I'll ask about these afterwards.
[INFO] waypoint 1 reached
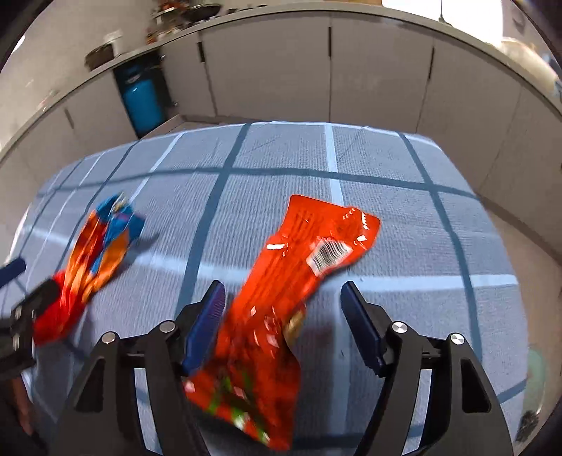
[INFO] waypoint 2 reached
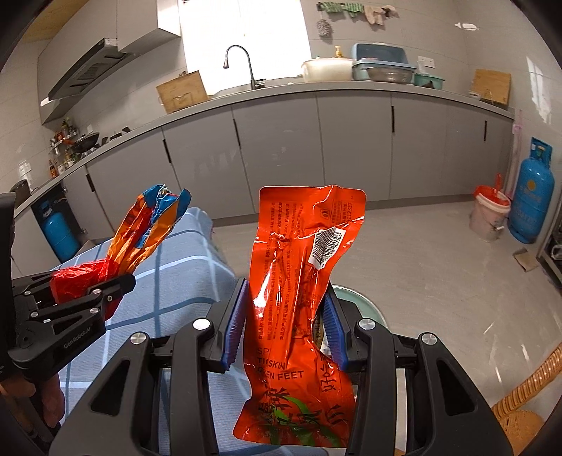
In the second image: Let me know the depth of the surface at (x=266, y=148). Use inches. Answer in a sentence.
The surface at (x=266, y=148) sits about 42.5 in away.
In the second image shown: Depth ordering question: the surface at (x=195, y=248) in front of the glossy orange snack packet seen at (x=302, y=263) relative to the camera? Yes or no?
no
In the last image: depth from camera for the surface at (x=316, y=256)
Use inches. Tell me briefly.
Estimated at 4.3 in.
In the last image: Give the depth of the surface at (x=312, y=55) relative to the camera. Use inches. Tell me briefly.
Estimated at 46.4 in.
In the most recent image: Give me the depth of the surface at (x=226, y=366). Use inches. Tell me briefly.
Depth: 2.5 in.
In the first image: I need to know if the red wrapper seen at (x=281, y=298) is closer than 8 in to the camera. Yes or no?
yes
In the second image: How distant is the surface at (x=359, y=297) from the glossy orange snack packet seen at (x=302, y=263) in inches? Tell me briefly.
Roughly 11.3 in in a straight line.
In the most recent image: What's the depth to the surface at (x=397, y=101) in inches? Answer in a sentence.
That's 34.5 in.
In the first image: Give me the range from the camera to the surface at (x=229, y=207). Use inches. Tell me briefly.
Roughly 7.0 in from the viewpoint.
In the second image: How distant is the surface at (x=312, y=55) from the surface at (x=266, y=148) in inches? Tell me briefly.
35.5 in
